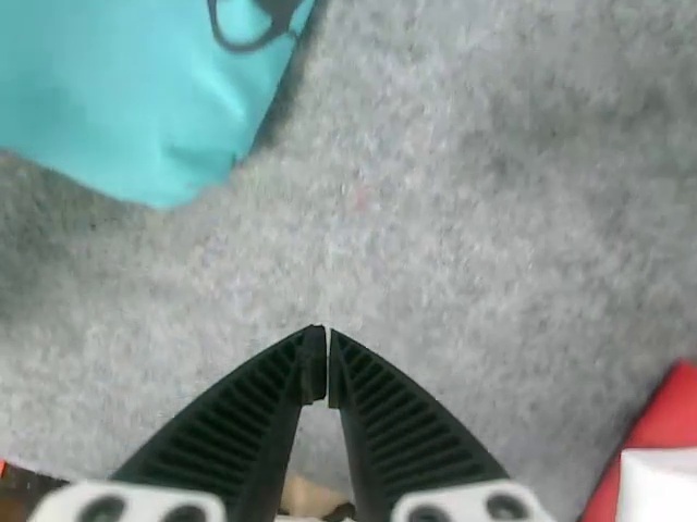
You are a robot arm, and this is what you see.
- Along the viewing direction, how far away is pixel <45, 264> (centimetres)? Answer in JSON.
- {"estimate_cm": 21.5}
- Figure out whether pixel <638, 231> or pixel <411, 475> is nearer the camera. Answer in JSON.
- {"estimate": "pixel <411, 475>"}
- Which one is deeper in the image, pixel <86, 21> or pixel <639, 480>? Answer in JSON.
- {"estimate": "pixel <639, 480>"}
- Please tell me the depth of pixel <320, 90> as seen from the camera. [centimetres] Answer in JSON.
- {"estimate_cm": 18.2}
- Along the viewing direction, how far away is pixel <109, 311> (centimetres)? Answer in JSON.
- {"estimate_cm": 22.4}
